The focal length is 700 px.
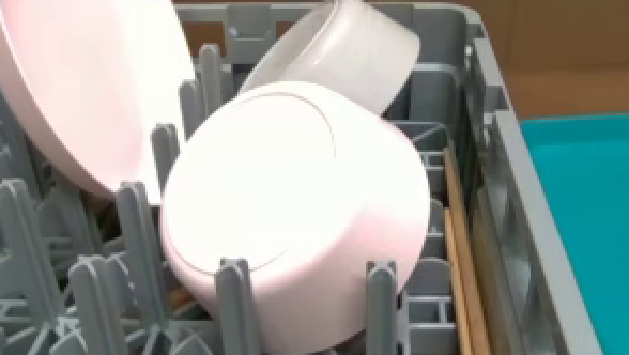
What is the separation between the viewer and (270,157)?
11.03 inches

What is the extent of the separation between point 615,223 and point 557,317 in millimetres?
222

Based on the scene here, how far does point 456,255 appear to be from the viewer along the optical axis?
349 mm

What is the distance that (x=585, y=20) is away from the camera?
59.5 centimetres

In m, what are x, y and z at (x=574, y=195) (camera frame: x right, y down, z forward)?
(0.158, 0.011, 0.416)

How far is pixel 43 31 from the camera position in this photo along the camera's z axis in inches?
13.90

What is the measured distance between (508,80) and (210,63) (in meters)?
0.276

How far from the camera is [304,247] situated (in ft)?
0.827

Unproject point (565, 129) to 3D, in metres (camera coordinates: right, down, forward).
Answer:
(0.175, -0.033, 0.474)

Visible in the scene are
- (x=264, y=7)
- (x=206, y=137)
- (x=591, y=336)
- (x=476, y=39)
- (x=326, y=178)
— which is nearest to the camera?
(x=591, y=336)

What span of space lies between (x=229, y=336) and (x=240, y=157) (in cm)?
7.3

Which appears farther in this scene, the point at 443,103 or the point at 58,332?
the point at 443,103

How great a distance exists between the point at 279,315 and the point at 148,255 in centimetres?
7.5

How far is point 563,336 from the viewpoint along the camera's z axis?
7.41 inches

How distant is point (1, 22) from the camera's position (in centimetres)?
27.9

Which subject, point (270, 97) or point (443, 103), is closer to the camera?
point (270, 97)

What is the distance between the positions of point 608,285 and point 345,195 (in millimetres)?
169

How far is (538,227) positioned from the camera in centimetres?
22.9

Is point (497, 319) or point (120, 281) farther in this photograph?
point (120, 281)

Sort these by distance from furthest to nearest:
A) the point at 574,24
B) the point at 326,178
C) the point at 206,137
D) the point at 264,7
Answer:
the point at 574,24, the point at 264,7, the point at 206,137, the point at 326,178

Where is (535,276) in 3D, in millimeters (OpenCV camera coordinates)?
(70, 31, 217)

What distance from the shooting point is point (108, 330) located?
256 millimetres

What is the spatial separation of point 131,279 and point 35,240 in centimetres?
4.6
